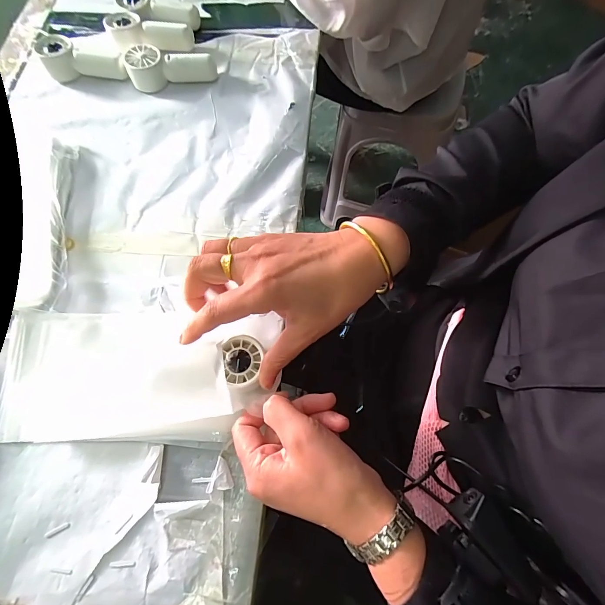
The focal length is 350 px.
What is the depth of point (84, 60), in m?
0.44
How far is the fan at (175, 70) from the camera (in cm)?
45.0
